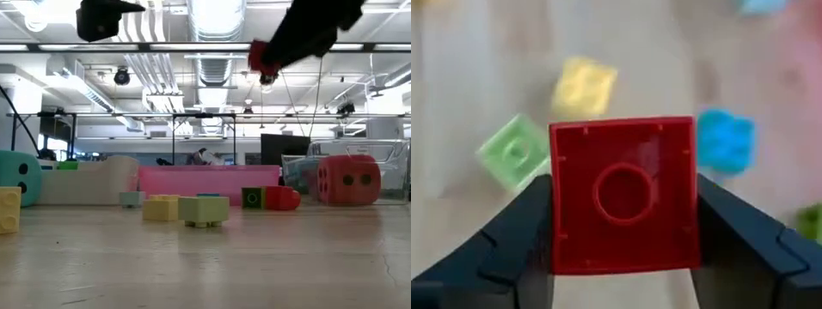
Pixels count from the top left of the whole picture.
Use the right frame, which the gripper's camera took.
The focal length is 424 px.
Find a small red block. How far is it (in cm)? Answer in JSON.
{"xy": [622, 195], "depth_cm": 9.0}
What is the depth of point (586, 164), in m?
0.09
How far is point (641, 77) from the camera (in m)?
0.29
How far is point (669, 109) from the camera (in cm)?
28.3
